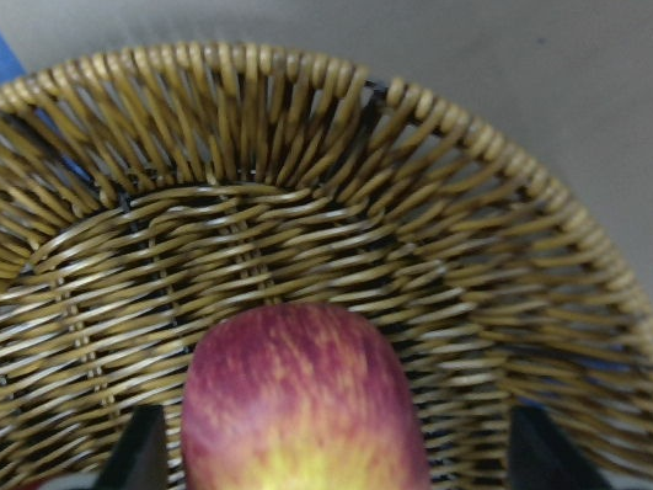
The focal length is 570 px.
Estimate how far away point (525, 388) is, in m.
0.176
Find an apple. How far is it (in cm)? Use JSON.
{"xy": [300, 433], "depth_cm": 11.8}
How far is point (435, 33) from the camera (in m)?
0.165
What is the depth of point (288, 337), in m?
0.128
